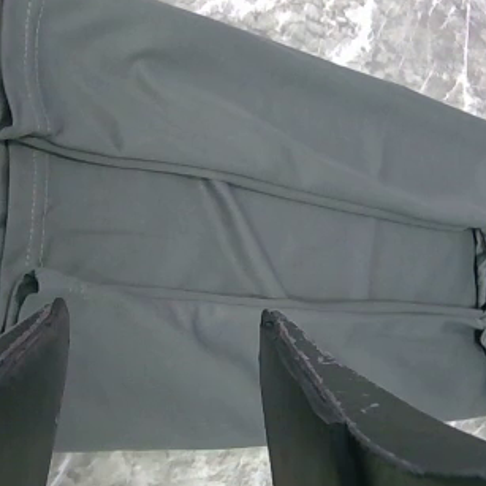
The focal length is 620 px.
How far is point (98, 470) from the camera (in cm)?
32.2
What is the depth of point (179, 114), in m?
0.332
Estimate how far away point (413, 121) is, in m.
0.438
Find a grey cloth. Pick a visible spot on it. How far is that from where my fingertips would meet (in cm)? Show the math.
Where the fingertips would meet: pixel (163, 321), depth ~ 14.9 cm
Grey cloth: pixel (198, 176), depth ~ 34.2 cm
Forward = object depth - fingertip depth = 34.2 - 14.9 = 19.3 cm
Right of the fingertips ~ 1.2 cm
Down from the fingertips ~ -5.7 cm
Straight-line distance = sqrt(forward**2 + right**2 + down**2) = sqrt(19.3**2 + 1.2**2 + (-5.7)**2) = 20.2 cm
